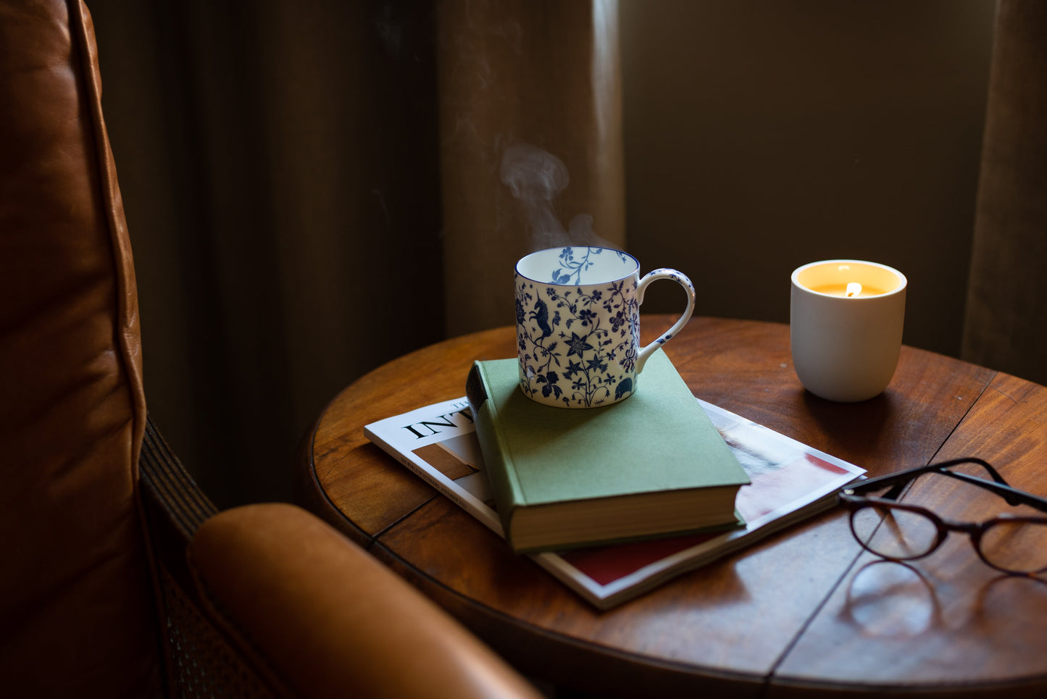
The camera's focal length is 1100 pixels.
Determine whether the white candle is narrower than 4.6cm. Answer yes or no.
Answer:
no
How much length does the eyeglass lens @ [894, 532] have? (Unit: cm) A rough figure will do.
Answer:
5
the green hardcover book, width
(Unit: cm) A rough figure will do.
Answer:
15
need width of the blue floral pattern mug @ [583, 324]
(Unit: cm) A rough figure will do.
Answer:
9
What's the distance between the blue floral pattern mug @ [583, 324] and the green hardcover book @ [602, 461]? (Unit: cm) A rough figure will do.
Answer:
9
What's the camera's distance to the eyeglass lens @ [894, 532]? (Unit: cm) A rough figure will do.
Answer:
60
